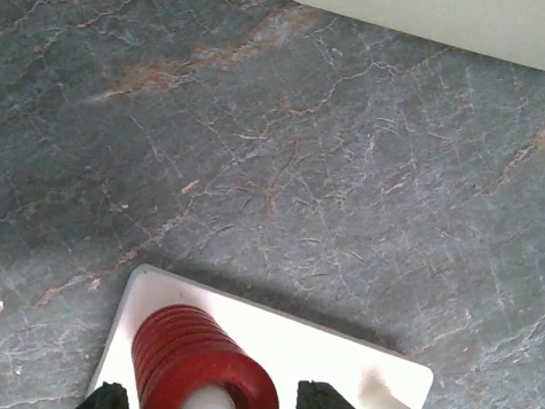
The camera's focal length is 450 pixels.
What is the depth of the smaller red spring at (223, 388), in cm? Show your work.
Actual size ≈ 2.9 cm
Opposite edges: (140, 401), (272, 382)
Size in pixels = √((272 - 140)² + (401 - 382)²) = 133 px
Distance from the camera = focal length × actual size / size in pixels = 450 × 2.9 / 133 = 9.8 cm
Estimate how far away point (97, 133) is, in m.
0.153
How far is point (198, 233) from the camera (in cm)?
16.4
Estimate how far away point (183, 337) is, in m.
0.110
